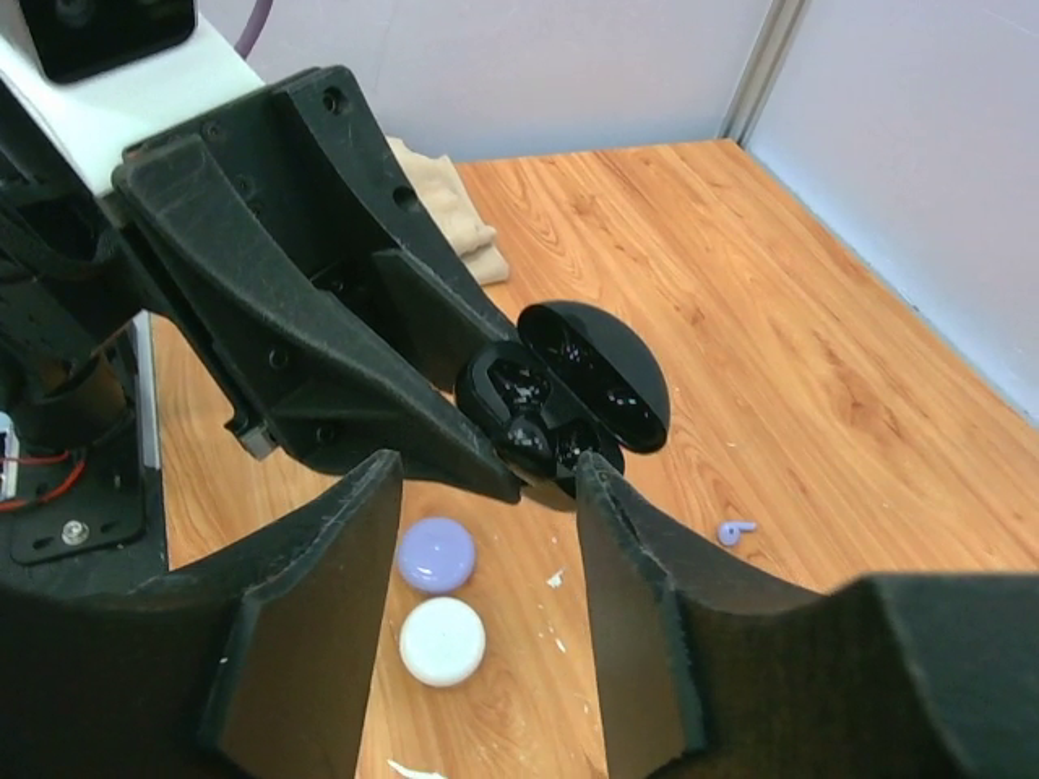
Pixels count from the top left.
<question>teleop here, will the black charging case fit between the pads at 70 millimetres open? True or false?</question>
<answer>True</answer>
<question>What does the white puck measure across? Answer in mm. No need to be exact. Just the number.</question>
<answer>48</answer>
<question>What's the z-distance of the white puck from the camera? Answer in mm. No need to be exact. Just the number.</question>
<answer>365</answer>
